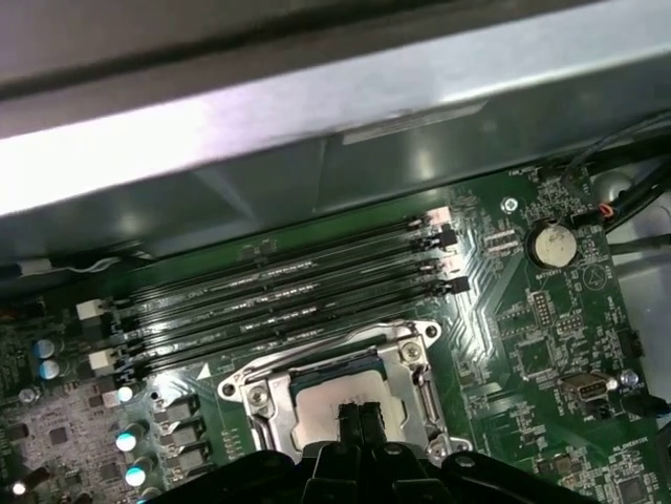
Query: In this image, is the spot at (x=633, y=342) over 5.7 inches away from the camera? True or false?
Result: true
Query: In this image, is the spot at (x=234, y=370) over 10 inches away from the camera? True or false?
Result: false
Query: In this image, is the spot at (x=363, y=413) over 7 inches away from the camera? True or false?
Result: false
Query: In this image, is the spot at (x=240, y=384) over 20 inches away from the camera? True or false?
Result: false
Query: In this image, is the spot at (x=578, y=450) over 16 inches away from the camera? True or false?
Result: false
